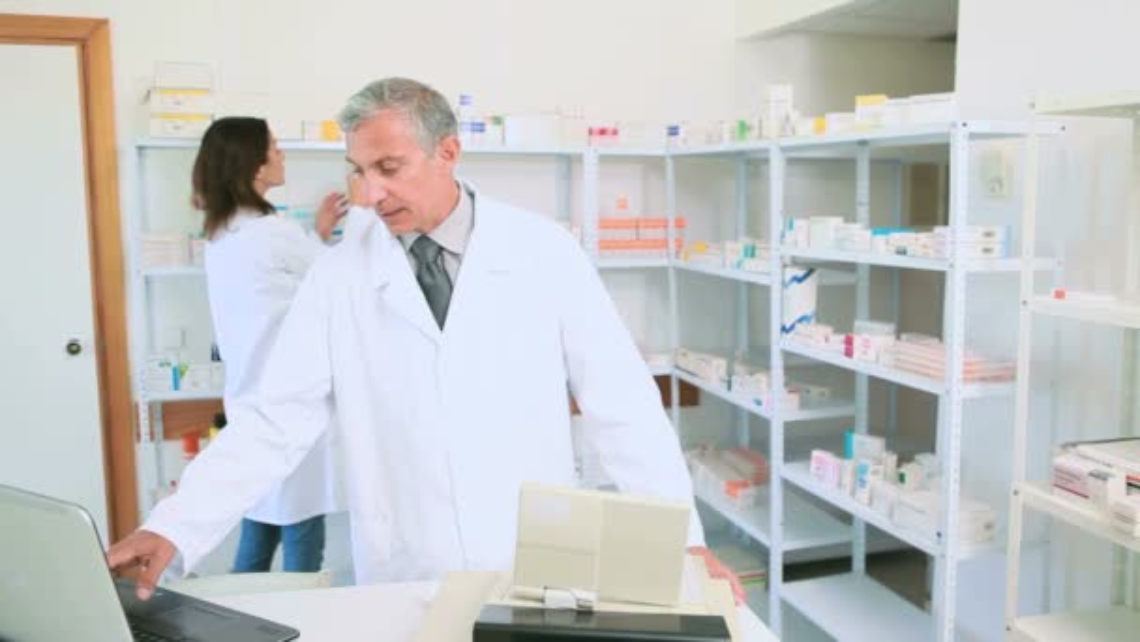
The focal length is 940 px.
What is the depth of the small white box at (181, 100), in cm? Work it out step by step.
Endpoints: (148, 100), (214, 102)
True span ≈ 21.3 cm
Span in the image = √((214 - 148)² + (102 - 100)²) = 66 px
Distance from the camera = focal length · true span / span in the image = 940 · 21.3 / 66 = 303.4 cm
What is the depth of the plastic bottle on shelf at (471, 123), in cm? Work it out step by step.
Endpoints: (469, 94), (475, 147)
True span ≈ 18.6 cm
Span in the image = √((475 - 469)² + (147 - 94)²) = 53 px
Distance from the camera = focal length · true span / span in the image = 940 · 18.6 / 53 = 329.9 cm
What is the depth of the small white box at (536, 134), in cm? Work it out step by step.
Endpoints: (503, 132), (562, 132)
True span ≈ 21.2 cm
Span in the image = 562 - 503 = 59 px
Distance from the camera = focal length · true span / span in the image = 940 · 21.2 / 59 = 337.8 cm
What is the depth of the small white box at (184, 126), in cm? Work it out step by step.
Endpoints: (148, 120), (211, 122)
True span ≈ 20.3 cm
Span in the image = √((211 - 148)² + (122 - 120)²) = 63 px
Distance from the camera = focal length · true span / span in the image = 940 · 20.3 / 63 = 302.9 cm
